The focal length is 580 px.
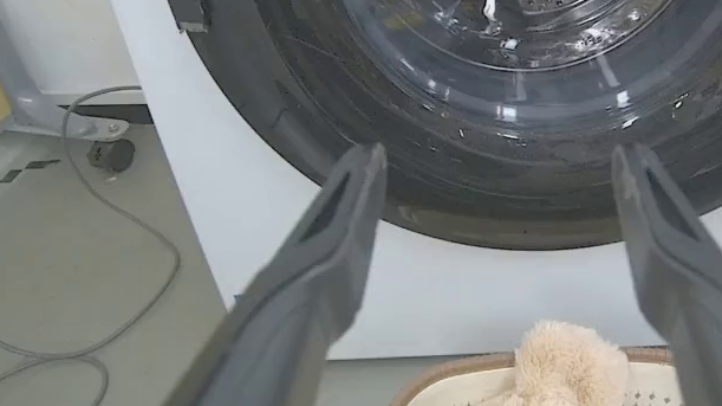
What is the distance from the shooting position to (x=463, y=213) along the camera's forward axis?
1.549 feet

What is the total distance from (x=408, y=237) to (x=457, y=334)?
0.497 feet

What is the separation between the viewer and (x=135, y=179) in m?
1.06

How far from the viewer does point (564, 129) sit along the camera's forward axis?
0.44 meters

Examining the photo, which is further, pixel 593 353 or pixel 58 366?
pixel 58 366

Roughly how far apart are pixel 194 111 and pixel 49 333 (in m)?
0.49

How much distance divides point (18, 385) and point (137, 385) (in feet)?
0.46

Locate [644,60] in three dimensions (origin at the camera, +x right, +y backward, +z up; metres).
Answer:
(0.222, -0.417, 0.111)

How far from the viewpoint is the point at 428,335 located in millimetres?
636

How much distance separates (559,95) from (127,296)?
64.6cm

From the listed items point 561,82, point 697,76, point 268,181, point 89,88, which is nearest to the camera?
point 697,76

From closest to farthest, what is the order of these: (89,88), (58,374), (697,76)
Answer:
(697,76) → (58,374) → (89,88)

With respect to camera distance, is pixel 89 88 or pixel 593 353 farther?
pixel 89 88

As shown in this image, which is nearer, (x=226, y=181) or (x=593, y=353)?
(x=593, y=353)

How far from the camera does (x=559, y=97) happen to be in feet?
1.49

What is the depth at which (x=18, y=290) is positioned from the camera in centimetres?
90.9

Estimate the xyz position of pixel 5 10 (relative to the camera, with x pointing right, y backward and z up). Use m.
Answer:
(-0.576, -1.058, 0.320)

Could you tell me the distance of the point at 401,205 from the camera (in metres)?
0.47

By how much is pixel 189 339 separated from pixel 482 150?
48.6 centimetres

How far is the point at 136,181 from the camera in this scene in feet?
3.47

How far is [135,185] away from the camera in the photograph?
3.455 ft

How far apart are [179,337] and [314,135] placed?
446 mm

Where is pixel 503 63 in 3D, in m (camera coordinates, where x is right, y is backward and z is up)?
(0.112, -0.452, 0.113)
